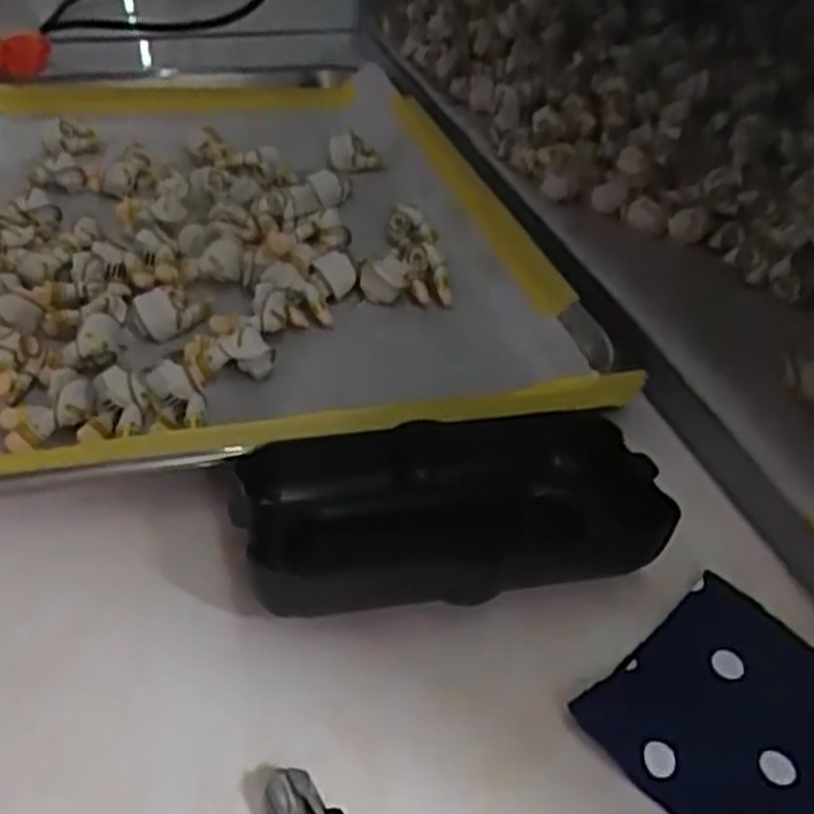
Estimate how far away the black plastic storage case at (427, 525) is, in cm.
23.9
